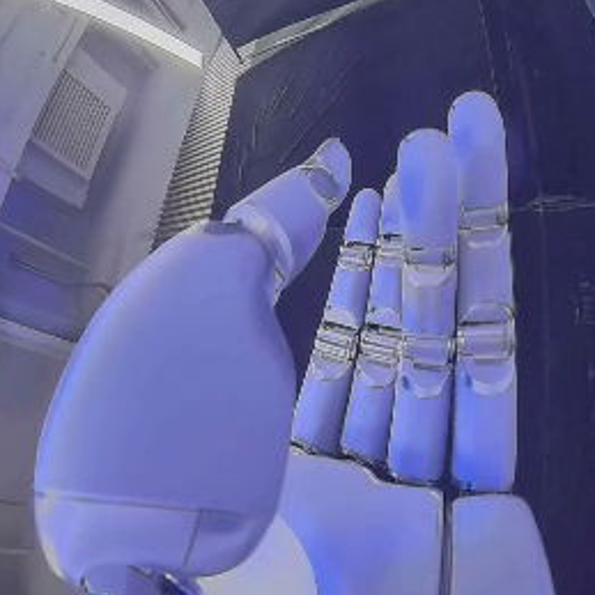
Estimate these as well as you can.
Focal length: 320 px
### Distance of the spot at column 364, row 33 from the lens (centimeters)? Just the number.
96.5

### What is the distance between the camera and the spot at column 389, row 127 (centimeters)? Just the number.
82.7

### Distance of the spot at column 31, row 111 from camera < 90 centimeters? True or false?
false

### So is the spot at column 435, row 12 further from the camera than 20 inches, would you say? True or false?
true

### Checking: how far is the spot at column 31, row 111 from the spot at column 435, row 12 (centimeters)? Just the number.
194.7

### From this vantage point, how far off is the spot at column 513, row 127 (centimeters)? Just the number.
62.9

